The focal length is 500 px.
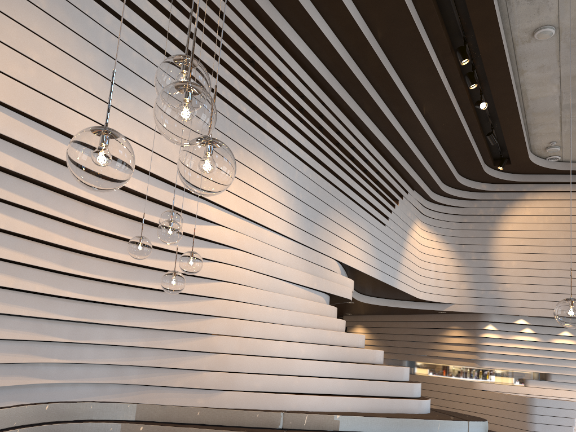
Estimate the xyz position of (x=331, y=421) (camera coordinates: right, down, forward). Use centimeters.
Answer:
(45, 211, 494)

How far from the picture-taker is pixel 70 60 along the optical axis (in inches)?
140

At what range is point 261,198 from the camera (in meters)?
5.61

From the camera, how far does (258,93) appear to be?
227 inches

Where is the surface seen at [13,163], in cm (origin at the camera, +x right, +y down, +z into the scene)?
(-176, -33, 322)

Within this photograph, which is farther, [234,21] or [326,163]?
[326,163]

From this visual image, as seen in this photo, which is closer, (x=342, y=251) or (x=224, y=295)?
(x=224, y=295)

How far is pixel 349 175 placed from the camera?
8.06 meters

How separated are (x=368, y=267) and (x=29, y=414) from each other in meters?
5.79

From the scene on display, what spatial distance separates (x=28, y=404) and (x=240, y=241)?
8.01 ft

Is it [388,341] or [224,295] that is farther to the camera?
[388,341]

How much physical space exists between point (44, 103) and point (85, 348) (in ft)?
7.00

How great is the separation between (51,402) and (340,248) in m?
4.51

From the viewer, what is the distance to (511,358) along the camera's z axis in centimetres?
1166

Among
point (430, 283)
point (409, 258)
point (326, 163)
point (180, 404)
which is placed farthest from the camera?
point (430, 283)

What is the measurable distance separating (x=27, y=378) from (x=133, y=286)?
1.16 metres

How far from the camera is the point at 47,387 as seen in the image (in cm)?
415

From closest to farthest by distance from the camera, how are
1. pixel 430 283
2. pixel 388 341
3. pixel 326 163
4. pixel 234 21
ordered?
pixel 234 21 → pixel 326 163 → pixel 430 283 → pixel 388 341

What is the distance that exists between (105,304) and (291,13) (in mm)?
3979

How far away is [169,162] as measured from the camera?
4.35 m

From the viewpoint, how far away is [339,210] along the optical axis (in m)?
7.51

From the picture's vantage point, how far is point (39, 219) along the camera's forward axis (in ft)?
11.5

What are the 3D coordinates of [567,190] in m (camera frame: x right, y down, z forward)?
(6.37, -0.56, 11.53)
